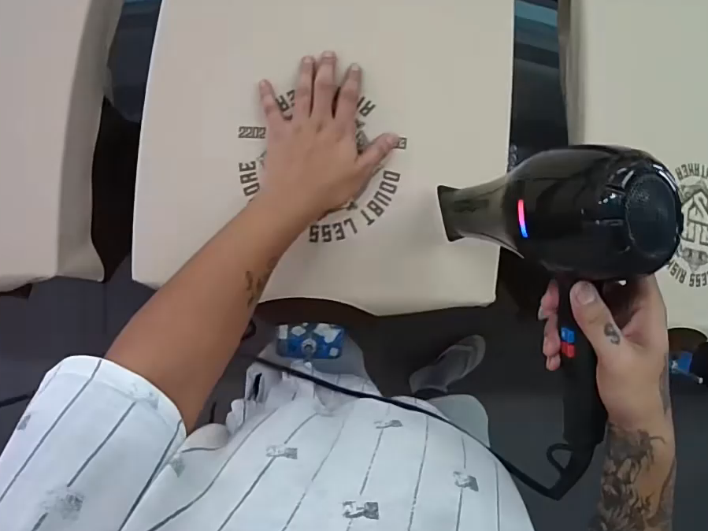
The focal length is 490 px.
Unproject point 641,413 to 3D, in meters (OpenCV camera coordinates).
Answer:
(0.188, 0.092, 0.264)

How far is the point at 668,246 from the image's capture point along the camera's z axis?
0.770 feet

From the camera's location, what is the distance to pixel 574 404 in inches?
12.08

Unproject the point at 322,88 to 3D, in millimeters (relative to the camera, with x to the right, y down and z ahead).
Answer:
(-33, -181, 473)

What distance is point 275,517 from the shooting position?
23.7 centimetres

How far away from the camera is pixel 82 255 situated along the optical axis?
0.536 meters

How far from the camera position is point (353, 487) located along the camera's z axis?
276 millimetres

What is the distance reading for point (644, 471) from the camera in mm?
275

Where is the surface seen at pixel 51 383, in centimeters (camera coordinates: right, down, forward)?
(-20.2, 7.1, 26.8)

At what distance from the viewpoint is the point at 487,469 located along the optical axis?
346 mm

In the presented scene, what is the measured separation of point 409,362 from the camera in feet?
4.441

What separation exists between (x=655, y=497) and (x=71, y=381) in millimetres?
418

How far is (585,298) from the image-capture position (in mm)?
275
